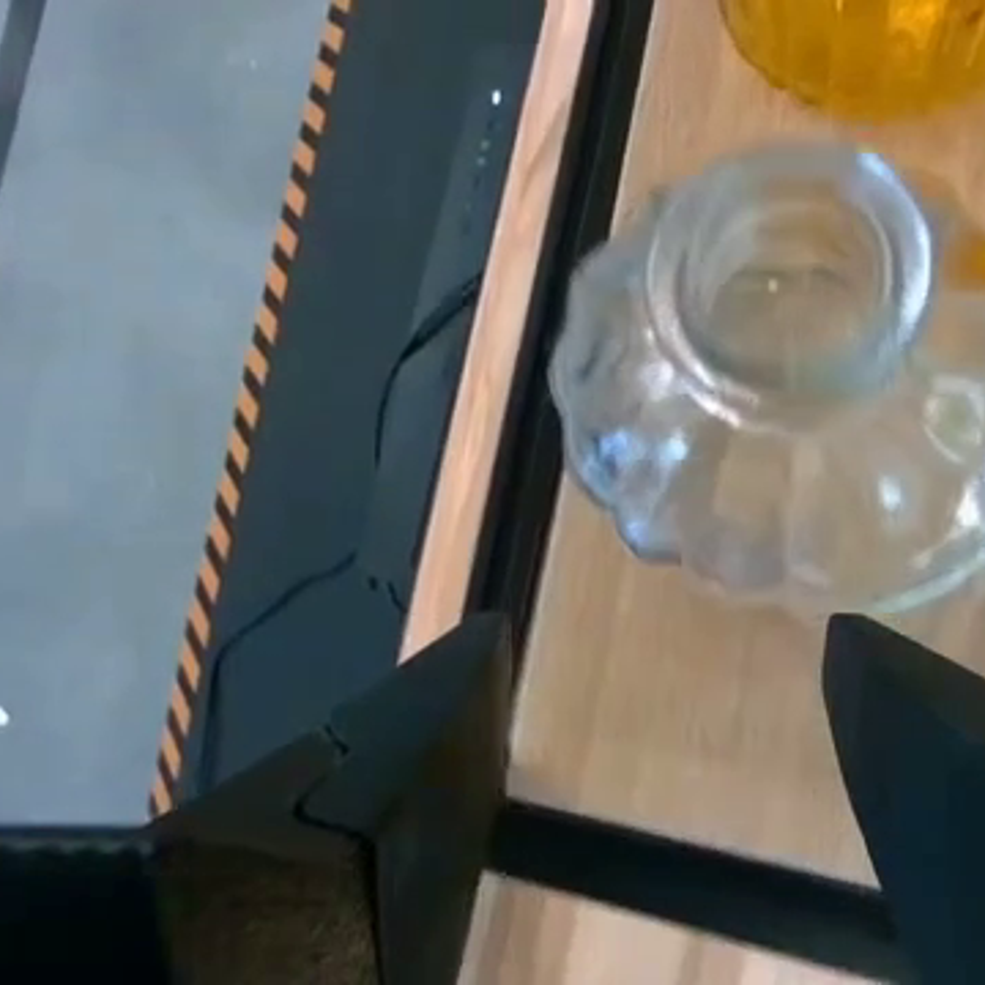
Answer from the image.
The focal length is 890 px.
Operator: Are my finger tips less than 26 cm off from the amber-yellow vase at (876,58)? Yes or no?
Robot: Yes.
